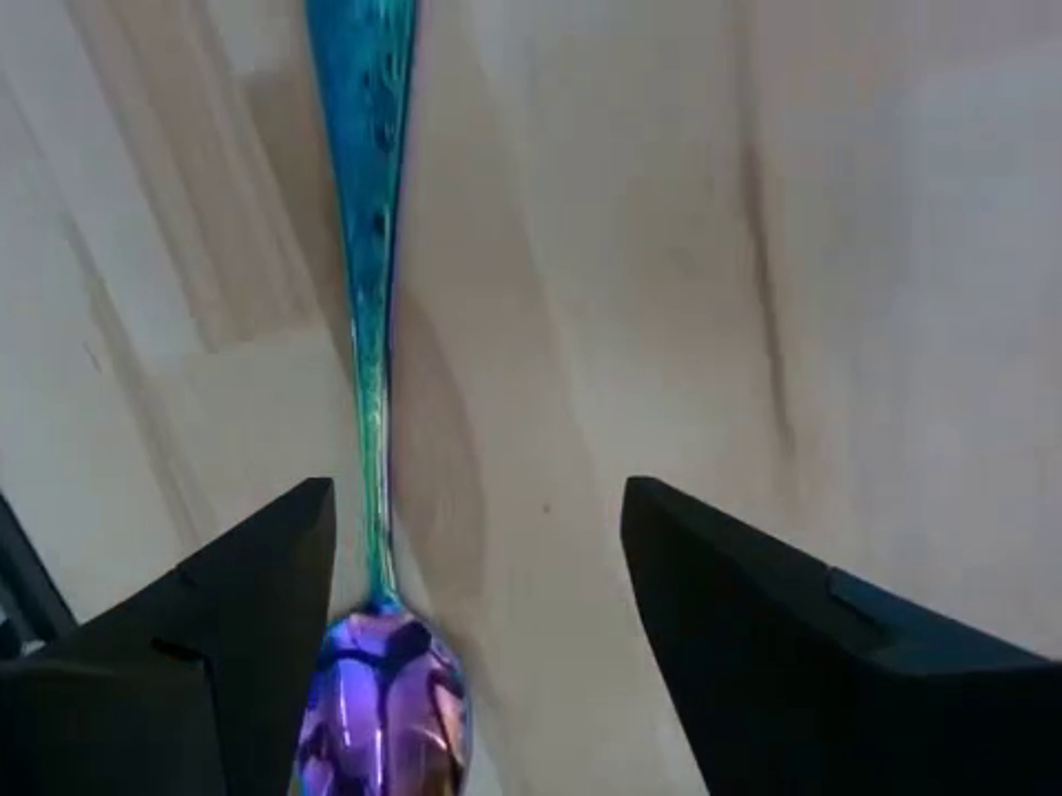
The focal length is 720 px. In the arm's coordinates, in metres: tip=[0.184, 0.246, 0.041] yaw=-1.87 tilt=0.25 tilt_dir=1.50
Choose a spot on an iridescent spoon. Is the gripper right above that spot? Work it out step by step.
Iridescent spoon: pixel (383, 737)
Spot straight below the gripper: (531, 407)
Error right in the picture: about -0.024 m
Error up in the picture: about -0.070 m
Picture right, in the arm's axes = (cos(yaw), sin(yaw)) = (cos(-1.87), sin(-1.87)) = (-0.295, -0.956)
Picture up, in the arm's axes = (-sin(yaw), cos(yaw)) = (0.956, -0.295)
Move = error right * picture right + error up * picture up = -0.024 * (-0.295, -0.956) + (-0.070) * (0.956, -0.295) = (-0.060, 0.044) m
New position = tip + move = (0.184, 0.246) + (-0.060, 0.044) = (0.124, 0.290) m
Distance to move = sqrt((-0.060)^2 + 0.044^2) = 0.074 m
Lined up (within 0.02 m)? 0.074 >= 0.02, so no
